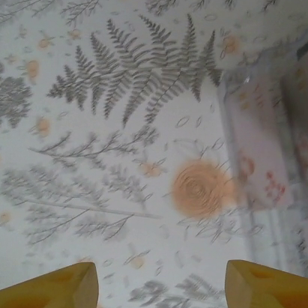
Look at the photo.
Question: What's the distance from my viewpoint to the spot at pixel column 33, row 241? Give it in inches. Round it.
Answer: 10 inches, roughly.

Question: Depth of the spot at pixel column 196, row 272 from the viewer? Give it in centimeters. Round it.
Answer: 23 centimeters.

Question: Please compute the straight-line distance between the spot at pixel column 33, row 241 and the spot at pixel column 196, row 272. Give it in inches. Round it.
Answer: Somewhere around 6 inches.

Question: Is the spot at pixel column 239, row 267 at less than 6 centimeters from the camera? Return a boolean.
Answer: False

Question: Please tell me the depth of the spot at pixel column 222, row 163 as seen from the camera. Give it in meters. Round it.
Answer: It's roughly 0.23 meters from the lens.

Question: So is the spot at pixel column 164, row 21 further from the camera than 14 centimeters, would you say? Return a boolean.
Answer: True

